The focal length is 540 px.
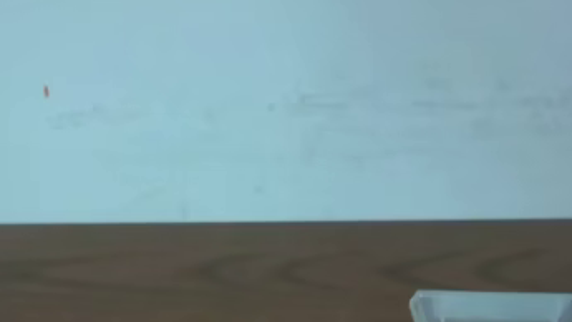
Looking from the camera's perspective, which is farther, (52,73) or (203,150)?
(203,150)

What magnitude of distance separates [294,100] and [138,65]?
16.4 cm

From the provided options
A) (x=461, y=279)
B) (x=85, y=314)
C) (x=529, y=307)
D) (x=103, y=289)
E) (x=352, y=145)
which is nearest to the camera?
(x=529, y=307)

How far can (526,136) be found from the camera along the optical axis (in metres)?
0.62

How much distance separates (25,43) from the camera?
1.714 feet

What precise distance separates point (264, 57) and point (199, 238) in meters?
0.21

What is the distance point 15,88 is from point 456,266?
1.624 ft

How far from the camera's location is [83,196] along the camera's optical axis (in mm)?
604

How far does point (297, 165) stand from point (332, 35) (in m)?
0.14

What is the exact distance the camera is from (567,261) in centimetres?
59.5

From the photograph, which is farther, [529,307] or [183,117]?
[183,117]

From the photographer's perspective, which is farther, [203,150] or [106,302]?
[203,150]

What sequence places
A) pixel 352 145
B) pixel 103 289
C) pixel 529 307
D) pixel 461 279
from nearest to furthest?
pixel 529 307 < pixel 103 289 < pixel 461 279 < pixel 352 145

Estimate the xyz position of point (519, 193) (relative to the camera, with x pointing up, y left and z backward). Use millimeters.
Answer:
(-39, -258, -647)

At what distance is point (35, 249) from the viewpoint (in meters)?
0.57

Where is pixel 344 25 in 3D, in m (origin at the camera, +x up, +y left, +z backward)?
(0.128, -0.052, -0.545)

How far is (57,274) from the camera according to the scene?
0.53m

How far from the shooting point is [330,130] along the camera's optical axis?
1.949 feet

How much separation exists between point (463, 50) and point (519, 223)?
0.737ft

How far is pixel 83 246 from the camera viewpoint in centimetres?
57.7

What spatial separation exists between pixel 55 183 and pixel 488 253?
0.48 m

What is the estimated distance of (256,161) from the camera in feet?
1.98

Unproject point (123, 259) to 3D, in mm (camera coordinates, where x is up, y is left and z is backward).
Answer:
(-106, 176, -557)
